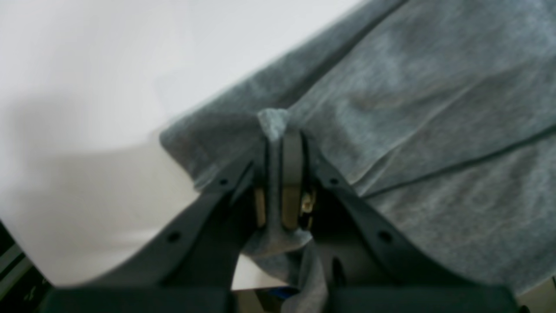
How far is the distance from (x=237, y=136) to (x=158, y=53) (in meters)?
0.07

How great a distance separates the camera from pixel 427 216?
5.92 inches

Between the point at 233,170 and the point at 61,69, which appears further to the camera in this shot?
the point at 61,69

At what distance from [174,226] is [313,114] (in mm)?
97

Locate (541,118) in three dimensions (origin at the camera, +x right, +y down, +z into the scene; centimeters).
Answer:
(13.5, -2.1, 12.0)

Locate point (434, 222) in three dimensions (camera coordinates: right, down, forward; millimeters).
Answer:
(98, 41, 152)

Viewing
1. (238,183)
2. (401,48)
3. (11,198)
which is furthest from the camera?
(11,198)

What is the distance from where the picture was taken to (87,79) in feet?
0.49

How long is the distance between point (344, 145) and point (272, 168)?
59 millimetres

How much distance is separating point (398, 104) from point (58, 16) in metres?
0.21

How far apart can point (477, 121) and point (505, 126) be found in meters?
0.01

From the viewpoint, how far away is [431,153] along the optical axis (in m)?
0.14

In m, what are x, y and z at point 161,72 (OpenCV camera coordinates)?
(-0.074, -0.053, 0.143)

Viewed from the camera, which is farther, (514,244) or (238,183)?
(514,244)

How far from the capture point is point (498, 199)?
0.14 metres

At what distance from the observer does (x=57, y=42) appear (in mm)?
143

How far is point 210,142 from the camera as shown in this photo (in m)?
0.16

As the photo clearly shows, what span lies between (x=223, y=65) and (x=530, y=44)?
155 mm

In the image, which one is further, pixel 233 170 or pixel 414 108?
pixel 414 108

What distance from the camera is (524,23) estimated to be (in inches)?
4.19

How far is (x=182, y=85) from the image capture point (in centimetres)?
14.5

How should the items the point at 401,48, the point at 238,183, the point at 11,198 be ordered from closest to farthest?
the point at 238,183, the point at 401,48, the point at 11,198

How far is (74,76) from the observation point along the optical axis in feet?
0.49
